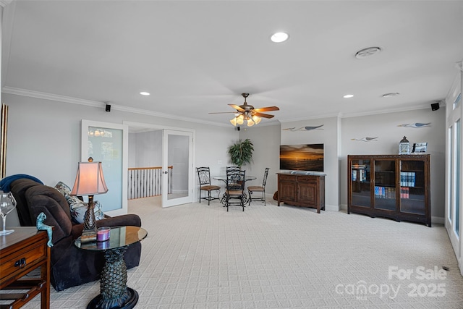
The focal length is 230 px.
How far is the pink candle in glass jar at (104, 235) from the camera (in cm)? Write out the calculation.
Edges: (103, 226), (103, 241)
True size: about 13.1 cm
Size in the image = 241 - 226 = 15 px
Depth = focal length * true size / size in the image = 230 * 13.1 / 15 = 200.9 cm
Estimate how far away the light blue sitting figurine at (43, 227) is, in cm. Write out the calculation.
Edges: (37, 216), (53, 245)
True size: about 25.1 cm
Size in the image = sqrt((53 - 37)^2 + (245 - 216)^2) = 33 px
Depth = focal length * true size / size in the image = 230 * 25.1 / 33 = 174.9 cm
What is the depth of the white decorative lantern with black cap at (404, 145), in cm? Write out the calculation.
Edges: (404, 135), (404, 154)
True size: about 38.1 cm
Size in the image = 154 - 135 = 19 px
Depth = focal length * true size / size in the image = 230 * 38.1 / 19 = 461.2 cm
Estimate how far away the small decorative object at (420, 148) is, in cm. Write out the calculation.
Edges: (412, 148), (427, 148)
True size: about 29.4 cm
Size in the image = 427 - 412 = 15 px
Depth = focal length * true size / size in the image = 230 * 29.4 / 15 = 450.8 cm
